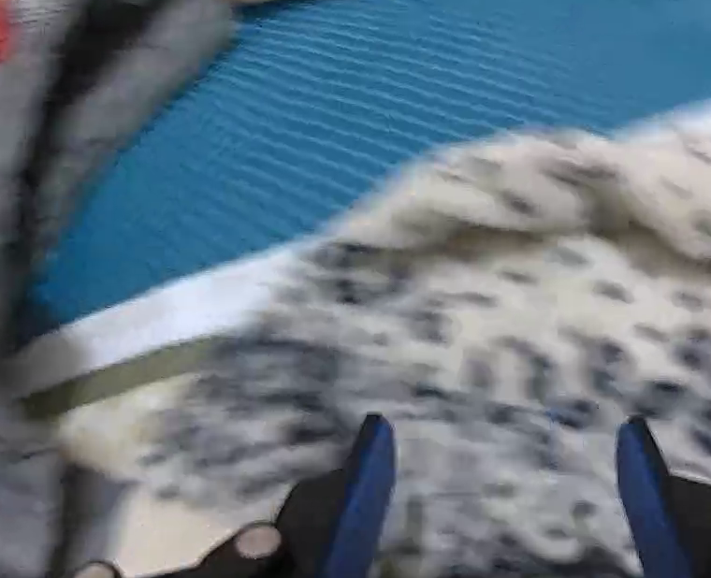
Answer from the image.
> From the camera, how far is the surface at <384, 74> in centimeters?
37.5
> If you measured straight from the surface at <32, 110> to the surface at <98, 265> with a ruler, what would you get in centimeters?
13.9
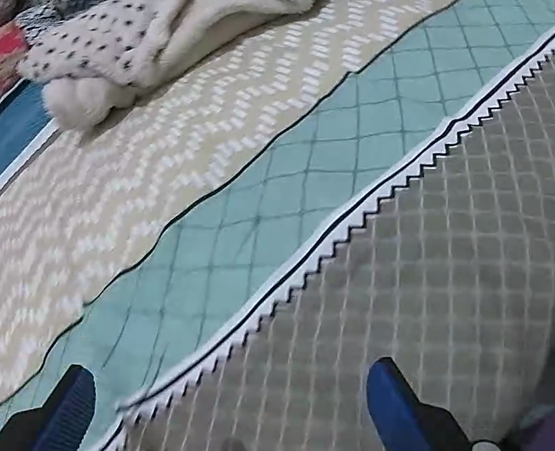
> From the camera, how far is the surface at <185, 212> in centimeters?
25.4
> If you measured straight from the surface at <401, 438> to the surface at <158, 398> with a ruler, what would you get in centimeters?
14.4
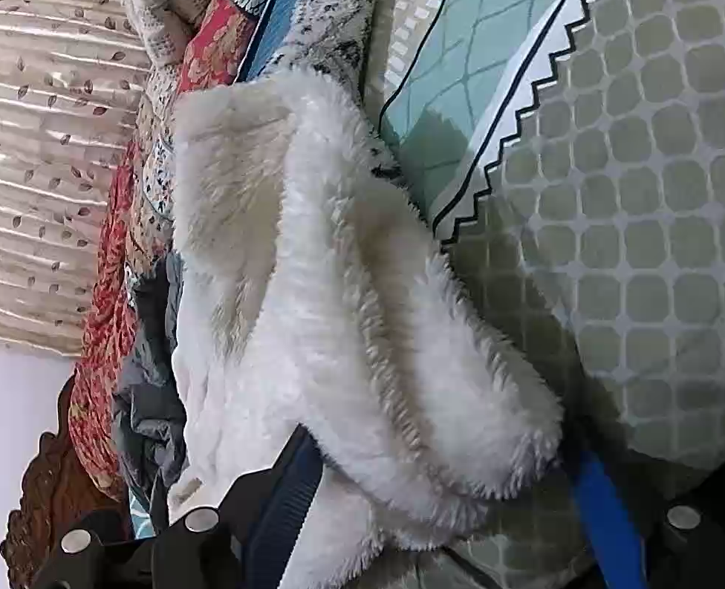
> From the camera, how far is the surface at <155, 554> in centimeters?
6.9
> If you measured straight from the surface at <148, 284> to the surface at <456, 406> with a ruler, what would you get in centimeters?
91.9
